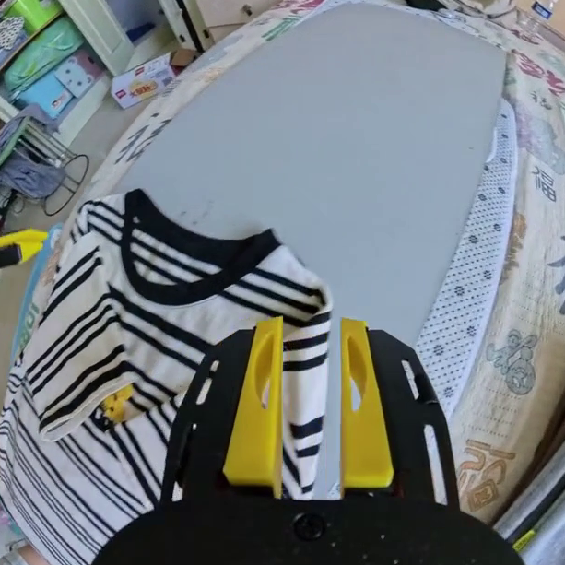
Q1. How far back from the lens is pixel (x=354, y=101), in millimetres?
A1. 423 millimetres

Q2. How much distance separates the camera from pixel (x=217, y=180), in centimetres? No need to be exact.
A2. 41 centimetres

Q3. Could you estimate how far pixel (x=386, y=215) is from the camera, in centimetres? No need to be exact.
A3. 34 centimetres

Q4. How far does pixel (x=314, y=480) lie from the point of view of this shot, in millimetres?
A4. 250 millimetres

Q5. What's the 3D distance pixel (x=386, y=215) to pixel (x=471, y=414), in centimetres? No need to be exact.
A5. 30 centimetres

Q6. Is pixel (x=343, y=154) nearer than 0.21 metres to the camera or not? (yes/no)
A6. no

